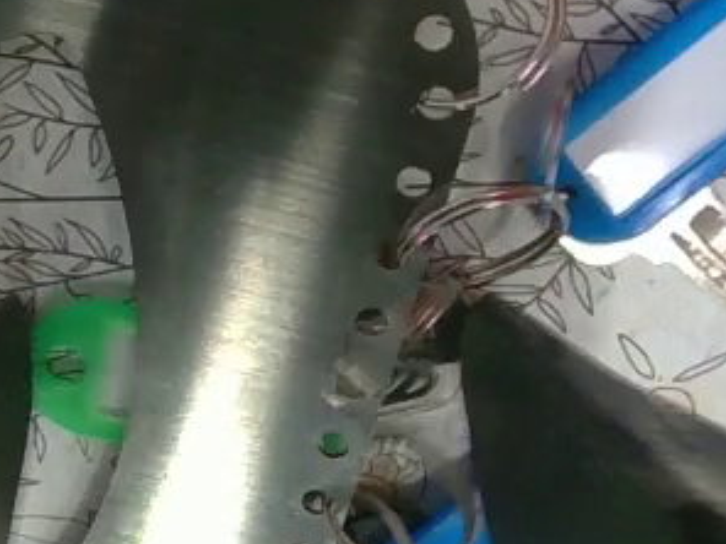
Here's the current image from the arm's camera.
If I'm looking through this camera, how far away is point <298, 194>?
about 13.2 cm
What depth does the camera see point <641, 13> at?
about 13.7 cm
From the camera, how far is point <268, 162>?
about 13.0 cm
